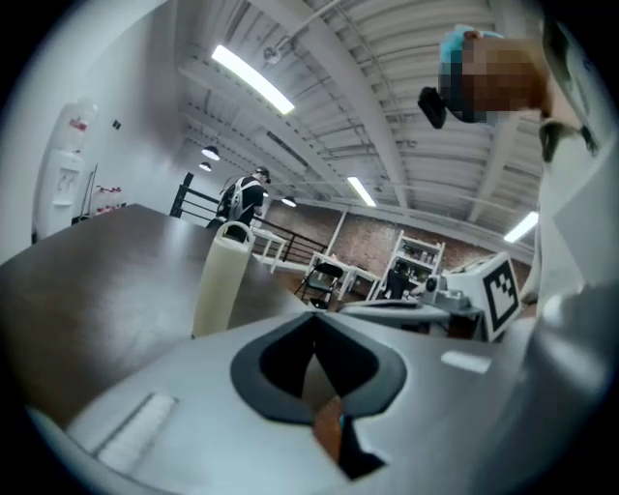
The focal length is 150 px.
Q1. camera-to-pixel column 263, row 236 minus camera-to-pixel column 269, row 298?
A1. about 1.88m

Q2. Of the two, pixel column 421, row 276 and pixel column 370, row 202, which is closest to the camera?
A2. pixel column 421, row 276

Q3. How far is pixel column 317, row 235 from me, looking through this camera?
A3. about 4.87m

Q4. Say whether pixel column 281, row 269 is located less than 8m from the camera that shot this.
A4. yes

Q5. Please tell me the depth of pixel column 411, row 283 as seen from the camera.
A5. about 2.51m

